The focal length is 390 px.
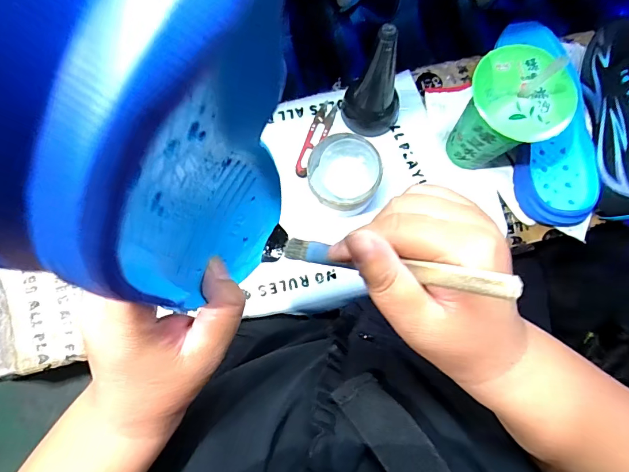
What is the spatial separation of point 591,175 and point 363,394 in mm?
379

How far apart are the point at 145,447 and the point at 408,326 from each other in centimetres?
16.1

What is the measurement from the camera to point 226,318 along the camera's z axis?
8.33 inches

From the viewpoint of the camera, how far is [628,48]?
45.8 centimetres

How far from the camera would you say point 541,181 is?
45.3 cm

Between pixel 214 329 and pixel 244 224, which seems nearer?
pixel 214 329

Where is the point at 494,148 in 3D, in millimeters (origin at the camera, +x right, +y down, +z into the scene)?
(184, -90, 401)

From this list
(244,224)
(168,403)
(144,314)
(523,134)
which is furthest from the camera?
(523,134)

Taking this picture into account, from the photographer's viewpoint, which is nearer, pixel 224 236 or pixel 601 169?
pixel 224 236

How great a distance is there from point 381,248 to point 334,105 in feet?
1.155

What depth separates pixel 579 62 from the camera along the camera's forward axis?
49.8cm

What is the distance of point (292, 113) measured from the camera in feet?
1.601

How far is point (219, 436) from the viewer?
26.2 centimetres

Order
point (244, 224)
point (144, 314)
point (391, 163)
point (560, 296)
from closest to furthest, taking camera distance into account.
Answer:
point (144, 314), point (244, 224), point (391, 163), point (560, 296)

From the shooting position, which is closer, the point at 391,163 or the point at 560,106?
the point at 560,106

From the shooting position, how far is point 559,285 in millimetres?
615

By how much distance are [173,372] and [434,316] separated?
0.137 meters

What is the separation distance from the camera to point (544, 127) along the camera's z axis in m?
0.354

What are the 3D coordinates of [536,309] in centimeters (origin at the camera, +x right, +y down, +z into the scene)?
(29.2, 9.7, 51.5)

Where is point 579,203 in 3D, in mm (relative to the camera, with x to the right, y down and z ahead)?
(298, -37, 441)

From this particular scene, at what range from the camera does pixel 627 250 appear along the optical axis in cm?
58.4

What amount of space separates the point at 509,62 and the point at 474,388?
29.9 cm

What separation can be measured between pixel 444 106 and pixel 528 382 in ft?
1.210
